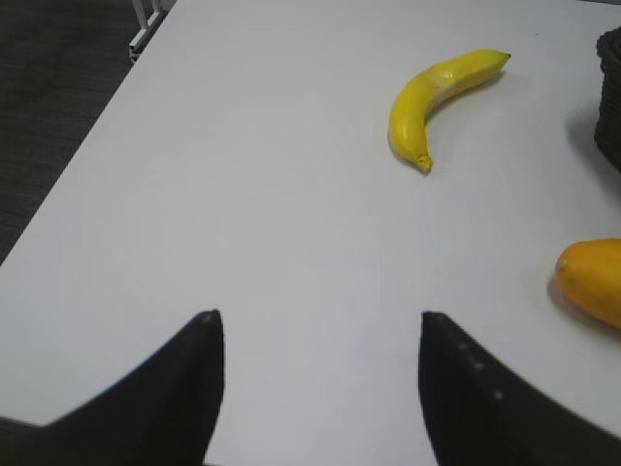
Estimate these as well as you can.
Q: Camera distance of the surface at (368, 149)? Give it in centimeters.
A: 44.9
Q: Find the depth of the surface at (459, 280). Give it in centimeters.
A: 36.4
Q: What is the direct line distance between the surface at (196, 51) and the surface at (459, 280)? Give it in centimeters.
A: 38.3
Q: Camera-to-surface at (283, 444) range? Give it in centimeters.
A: 29.6
